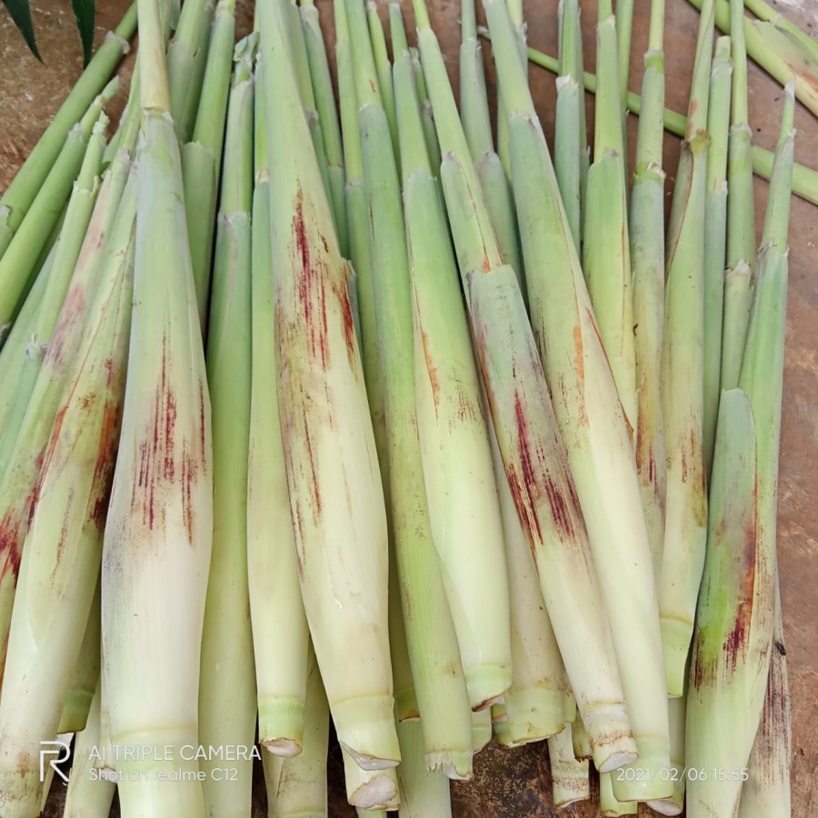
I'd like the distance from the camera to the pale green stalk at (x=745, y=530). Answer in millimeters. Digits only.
464
